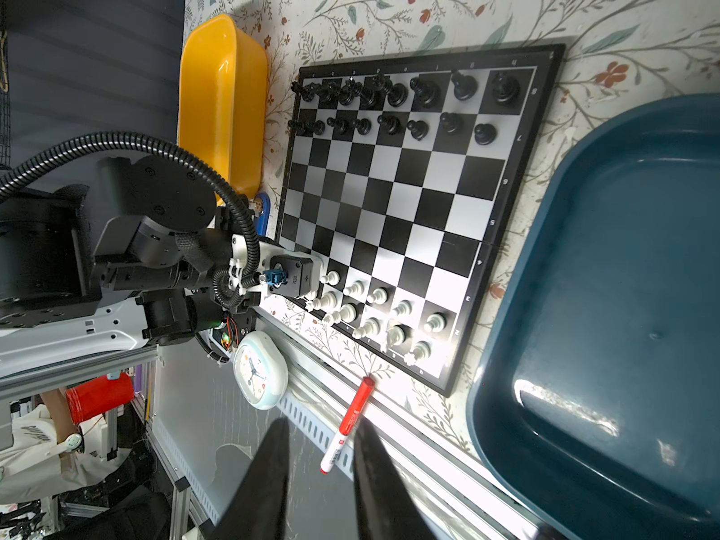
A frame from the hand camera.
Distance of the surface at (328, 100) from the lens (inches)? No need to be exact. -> 14 in.
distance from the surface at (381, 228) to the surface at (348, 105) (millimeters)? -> 137 mm.
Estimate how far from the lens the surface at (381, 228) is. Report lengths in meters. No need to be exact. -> 0.33 m.
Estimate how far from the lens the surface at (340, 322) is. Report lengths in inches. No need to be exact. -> 15 in.
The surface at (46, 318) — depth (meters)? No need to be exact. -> 0.19 m.
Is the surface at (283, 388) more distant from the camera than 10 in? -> Yes.
